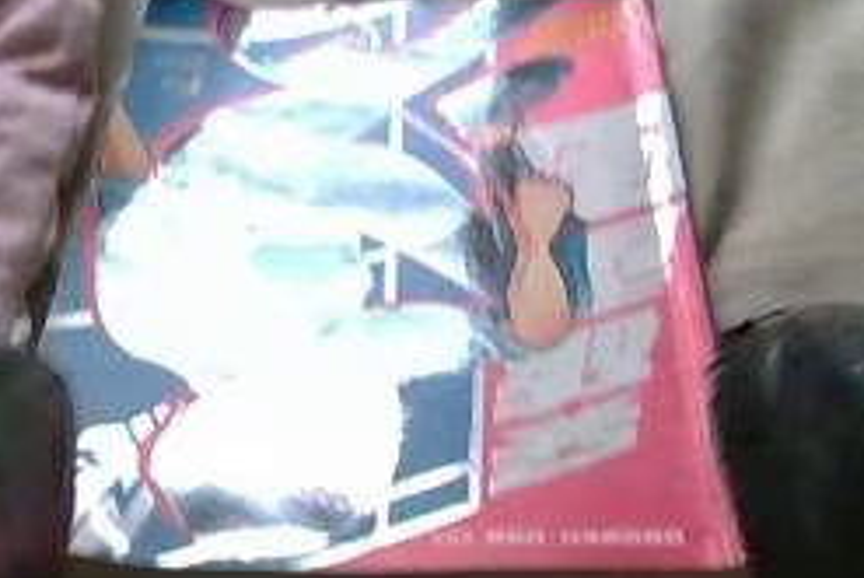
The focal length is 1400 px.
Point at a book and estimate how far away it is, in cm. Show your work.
Pixel: (386, 253)
Endpoints: (61, 290), (704, 290)
Apparent size = 704 − 61 = 643 px
Actual size ≈ 14.8 cm
Distance = focal length × actual size / apparent size = 1400 × 14.8 / 643 = 32.2 cm
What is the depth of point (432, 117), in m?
0.371
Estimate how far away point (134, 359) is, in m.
0.307
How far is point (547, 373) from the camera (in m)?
0.299
